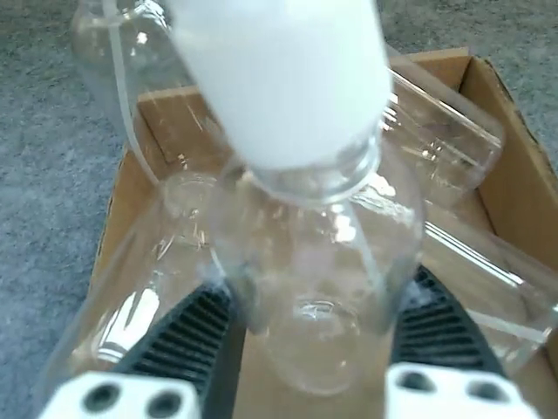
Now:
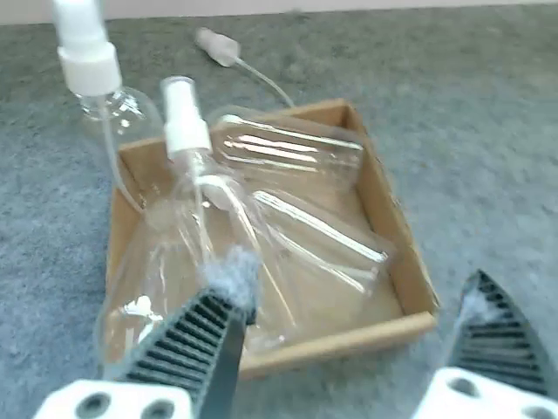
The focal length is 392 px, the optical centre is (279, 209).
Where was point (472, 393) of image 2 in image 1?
on the gripper
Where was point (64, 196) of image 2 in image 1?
[70, 164]
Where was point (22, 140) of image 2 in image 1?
[34, 94]
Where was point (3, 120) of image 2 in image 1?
[17, 70]
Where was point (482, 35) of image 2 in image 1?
out of view
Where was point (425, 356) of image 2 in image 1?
out of view
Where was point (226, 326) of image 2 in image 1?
on the gripper
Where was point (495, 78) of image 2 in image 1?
out of view
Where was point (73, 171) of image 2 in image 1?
[86, 133]
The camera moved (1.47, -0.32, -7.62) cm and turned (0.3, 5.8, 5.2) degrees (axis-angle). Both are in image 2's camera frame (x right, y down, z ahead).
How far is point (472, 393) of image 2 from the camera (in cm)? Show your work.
Match in image 1: it moves with the camera, so can't triangulate
Depth ≈ 7.6 cm
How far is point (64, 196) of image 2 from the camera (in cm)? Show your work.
Match in image 1: (70, 164)
Lens distortion: small
With the camera's turn undone = (70, 164) rotated by (-0.3, -5.8, -5.2) degrees = (13, 185)
Disparity in x = 13 - 64 = -51 px
Pixels from centre = 13 - 279 = -266 px
Depth = (focal length * move right - pixels from centre * move ahead) / disparity = (392 * 1.47 - (-266) * (-7.62)) / (-51) = (576.24 - 2026.92) / (-51) = -1450.68 / (-51) = 28.4 cm
